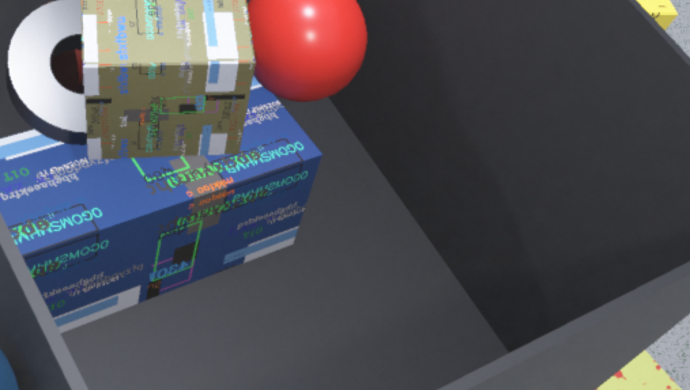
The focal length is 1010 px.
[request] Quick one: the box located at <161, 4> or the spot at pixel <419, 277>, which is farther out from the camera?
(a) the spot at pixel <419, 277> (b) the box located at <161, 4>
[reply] (a)
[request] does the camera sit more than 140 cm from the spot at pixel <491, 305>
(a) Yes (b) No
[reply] (b)
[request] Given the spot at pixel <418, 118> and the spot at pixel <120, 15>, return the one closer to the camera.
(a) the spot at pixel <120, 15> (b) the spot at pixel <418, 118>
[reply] (a)
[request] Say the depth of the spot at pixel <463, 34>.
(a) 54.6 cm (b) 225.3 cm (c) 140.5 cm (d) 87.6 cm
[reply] (a)
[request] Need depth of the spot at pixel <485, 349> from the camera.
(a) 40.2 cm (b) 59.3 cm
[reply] (b)
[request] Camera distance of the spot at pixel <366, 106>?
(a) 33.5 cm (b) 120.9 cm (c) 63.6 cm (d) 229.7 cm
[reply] (c)
